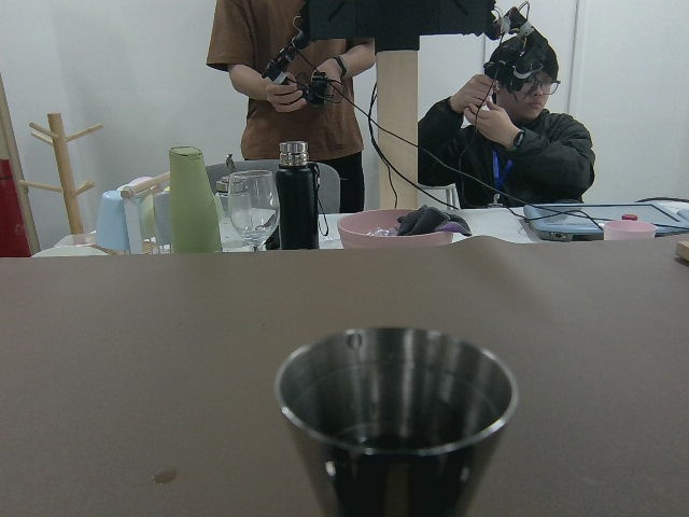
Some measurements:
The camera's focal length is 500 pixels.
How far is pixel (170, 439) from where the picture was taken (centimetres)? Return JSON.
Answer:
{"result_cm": 30.2}
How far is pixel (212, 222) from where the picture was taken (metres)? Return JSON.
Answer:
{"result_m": 0.734}
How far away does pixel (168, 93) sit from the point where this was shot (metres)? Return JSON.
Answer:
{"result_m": 2.481}
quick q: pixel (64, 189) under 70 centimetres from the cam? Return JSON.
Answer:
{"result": false}
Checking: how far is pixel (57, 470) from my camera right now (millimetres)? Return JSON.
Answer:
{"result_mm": 280}
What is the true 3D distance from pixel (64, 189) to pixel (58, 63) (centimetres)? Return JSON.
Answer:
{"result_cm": 177.4}
